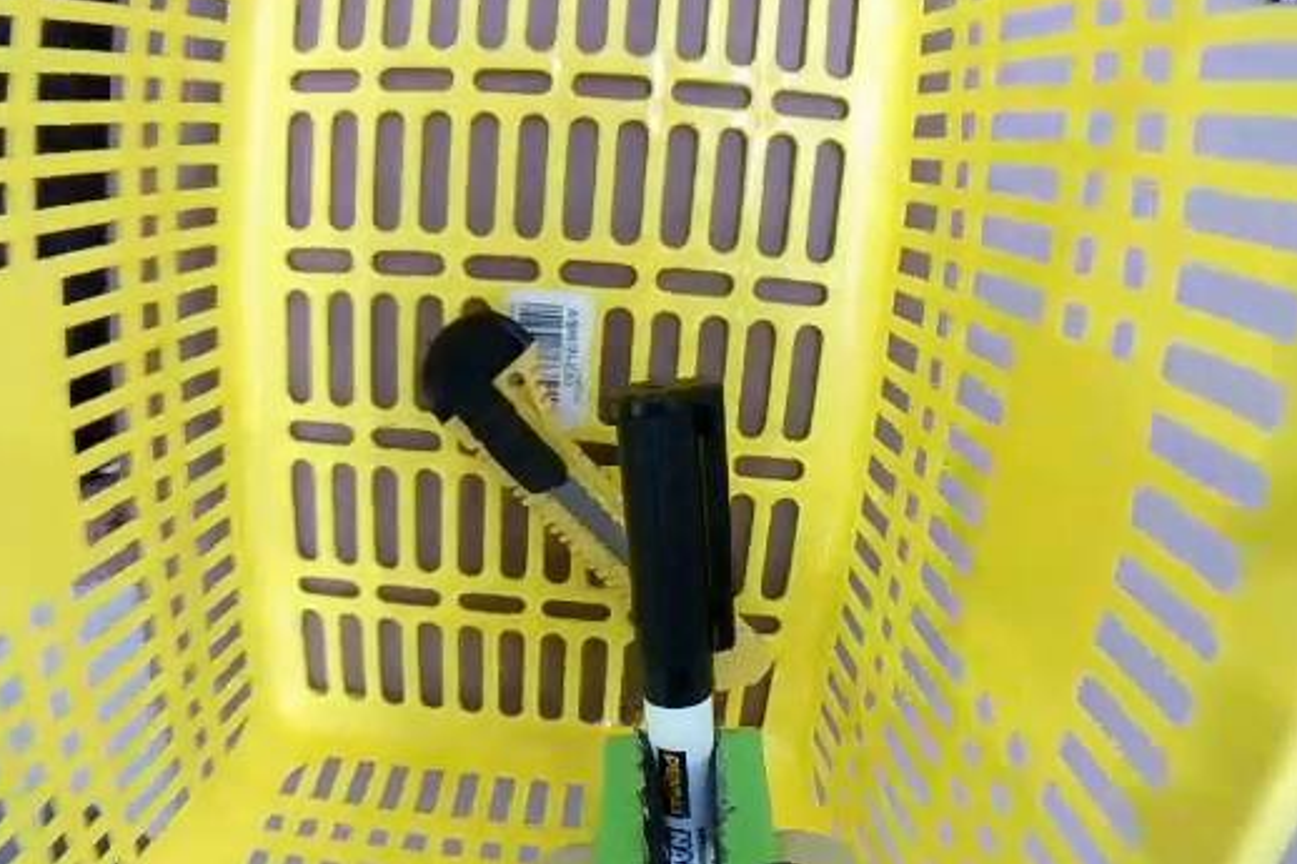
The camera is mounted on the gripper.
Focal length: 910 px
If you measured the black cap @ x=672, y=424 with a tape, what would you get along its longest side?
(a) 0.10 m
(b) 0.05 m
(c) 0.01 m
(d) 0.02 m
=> b
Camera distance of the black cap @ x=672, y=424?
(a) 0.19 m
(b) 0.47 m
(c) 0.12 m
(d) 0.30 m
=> c
